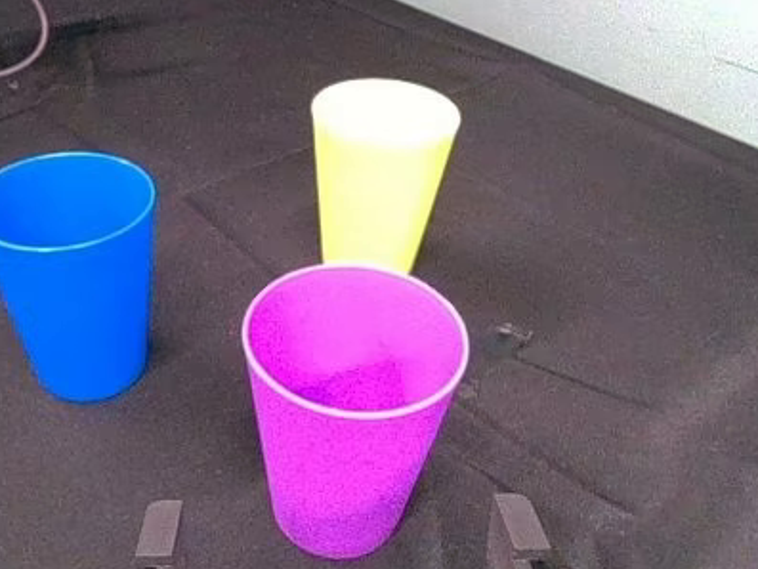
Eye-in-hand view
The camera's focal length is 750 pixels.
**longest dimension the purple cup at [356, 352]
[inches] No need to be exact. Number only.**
4

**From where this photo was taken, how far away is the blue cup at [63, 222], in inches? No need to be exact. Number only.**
12

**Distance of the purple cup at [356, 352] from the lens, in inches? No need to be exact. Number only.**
10

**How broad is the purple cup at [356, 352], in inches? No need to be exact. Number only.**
2

